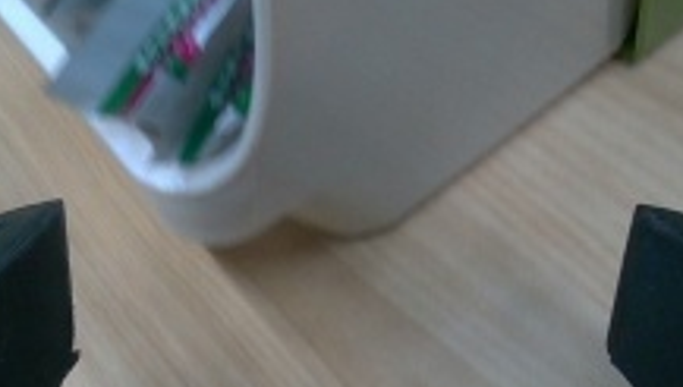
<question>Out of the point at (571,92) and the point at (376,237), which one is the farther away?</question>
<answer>the point at (571,92)</answer>
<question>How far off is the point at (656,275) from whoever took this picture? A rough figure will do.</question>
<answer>9 cm</answer>
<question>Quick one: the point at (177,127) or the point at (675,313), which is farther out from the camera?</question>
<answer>the point at (177,127)</answer>
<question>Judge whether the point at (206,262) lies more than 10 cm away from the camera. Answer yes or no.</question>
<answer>yes</answer>
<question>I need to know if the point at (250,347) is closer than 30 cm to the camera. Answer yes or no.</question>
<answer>yes</answer>
